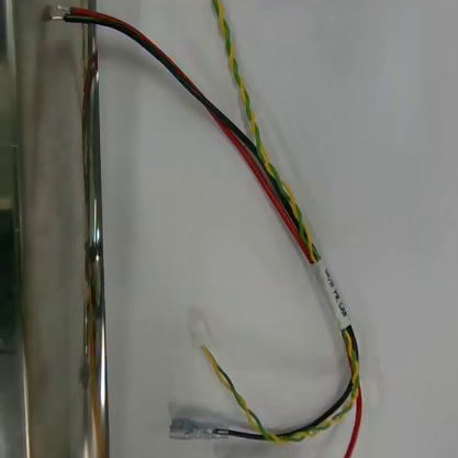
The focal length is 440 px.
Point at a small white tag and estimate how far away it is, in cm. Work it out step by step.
Pixel: (328, 283)
Edges: (318, 262), (346, 326)
Span in pixels = sqrt((346 - 318)^2 + (326 - 262)^2) = 70 px
True span: about 2.4 cm
Distance from the camera = focal length * true span / span in pixels = 440 * 2.4 / 70 = 15.1 cm
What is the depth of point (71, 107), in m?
0.123
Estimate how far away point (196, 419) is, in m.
0.162
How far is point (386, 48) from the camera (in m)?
0.125
